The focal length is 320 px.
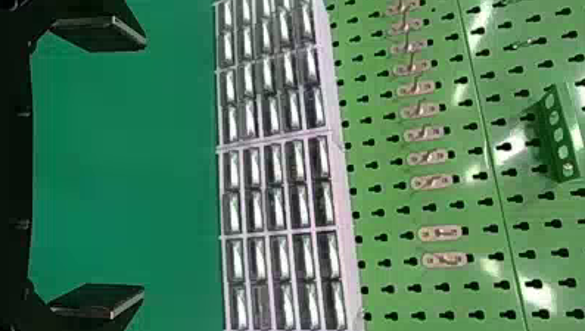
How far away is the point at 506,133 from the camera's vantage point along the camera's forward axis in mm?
595

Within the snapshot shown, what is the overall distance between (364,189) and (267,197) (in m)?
0.222

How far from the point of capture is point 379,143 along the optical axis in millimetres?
668

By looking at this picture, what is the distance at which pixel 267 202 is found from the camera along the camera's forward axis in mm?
555

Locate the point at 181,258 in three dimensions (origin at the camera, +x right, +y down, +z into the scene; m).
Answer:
(-0.166, 0.140, 0.479)

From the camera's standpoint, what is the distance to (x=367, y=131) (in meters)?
0.681

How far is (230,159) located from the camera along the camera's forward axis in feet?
1.955

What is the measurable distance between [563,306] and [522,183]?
0.710 ft

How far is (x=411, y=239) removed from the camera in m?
0.621

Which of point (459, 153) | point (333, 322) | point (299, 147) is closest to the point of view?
point (333, 322)

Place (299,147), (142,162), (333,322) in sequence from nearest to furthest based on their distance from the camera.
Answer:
(142,162), (333,322), (299,147)

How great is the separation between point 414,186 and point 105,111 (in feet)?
1.776

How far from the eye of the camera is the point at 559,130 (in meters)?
0.532

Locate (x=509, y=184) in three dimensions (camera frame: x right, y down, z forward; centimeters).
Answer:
(40.3, 3.5, 57.8)

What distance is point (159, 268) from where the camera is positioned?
17.10 inches

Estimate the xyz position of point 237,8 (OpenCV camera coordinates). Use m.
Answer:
(-0.111, -0.322, 0.651)

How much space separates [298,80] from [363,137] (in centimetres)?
20.4

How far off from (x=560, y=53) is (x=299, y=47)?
0.497 meters

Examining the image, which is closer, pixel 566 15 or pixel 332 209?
pixel 332 209

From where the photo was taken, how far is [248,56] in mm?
613

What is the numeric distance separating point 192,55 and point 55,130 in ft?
1.023

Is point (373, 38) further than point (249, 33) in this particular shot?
Yes
